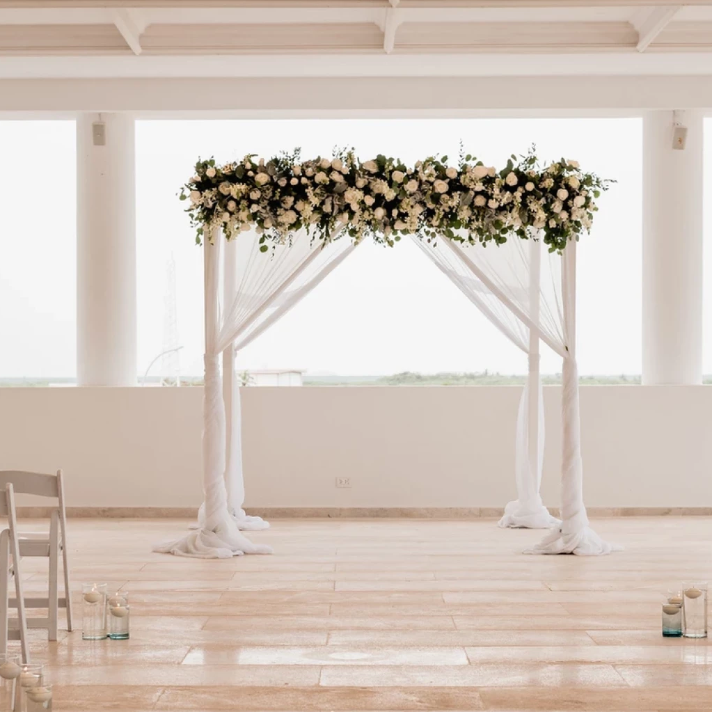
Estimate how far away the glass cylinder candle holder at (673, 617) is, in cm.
589.8
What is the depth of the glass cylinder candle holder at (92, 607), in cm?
581.2
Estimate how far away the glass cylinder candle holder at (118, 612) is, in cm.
584.0
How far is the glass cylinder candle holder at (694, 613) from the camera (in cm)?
591.4
